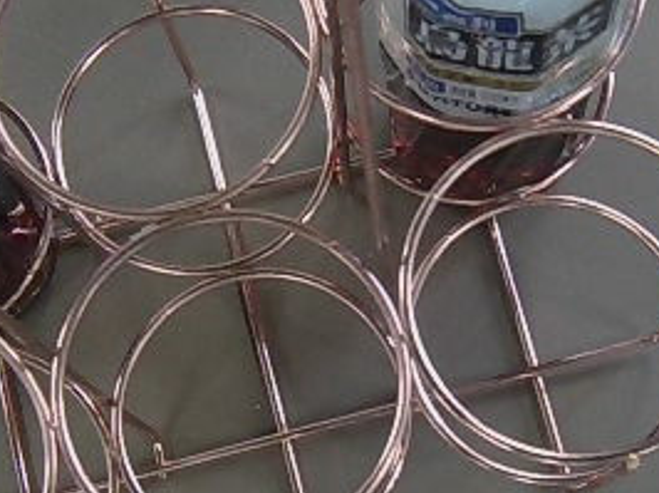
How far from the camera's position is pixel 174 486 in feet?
1.268

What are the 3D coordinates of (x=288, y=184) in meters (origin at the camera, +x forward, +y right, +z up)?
(0.411, -0.014, 0.021)

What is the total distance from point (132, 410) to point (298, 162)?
10.5 centimetres

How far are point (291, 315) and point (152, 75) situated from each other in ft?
0.338

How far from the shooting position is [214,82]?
429 mm

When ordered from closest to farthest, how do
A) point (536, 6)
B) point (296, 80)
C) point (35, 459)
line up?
point (536, 6), point (35, 459), point (296, 80)

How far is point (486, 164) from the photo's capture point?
0.341m

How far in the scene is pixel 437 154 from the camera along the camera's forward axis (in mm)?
351

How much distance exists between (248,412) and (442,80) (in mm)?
156

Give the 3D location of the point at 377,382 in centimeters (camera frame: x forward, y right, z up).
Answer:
(39.1, 1.6, -4.6)

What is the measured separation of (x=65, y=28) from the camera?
43.8 centimetres

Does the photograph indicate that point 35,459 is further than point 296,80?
No

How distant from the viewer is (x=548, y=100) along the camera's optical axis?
0.289 metres

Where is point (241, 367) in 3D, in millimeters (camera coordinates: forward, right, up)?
(397, -30, -42)

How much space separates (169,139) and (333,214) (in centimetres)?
6.5

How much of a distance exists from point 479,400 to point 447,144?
0.317 feet

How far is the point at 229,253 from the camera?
1.345ft

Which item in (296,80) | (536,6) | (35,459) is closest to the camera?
(536,6)

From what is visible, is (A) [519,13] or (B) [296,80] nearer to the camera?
(A) [519,13]

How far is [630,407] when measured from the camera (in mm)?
382

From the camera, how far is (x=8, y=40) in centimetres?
43.8

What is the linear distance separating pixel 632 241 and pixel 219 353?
0.149 metres
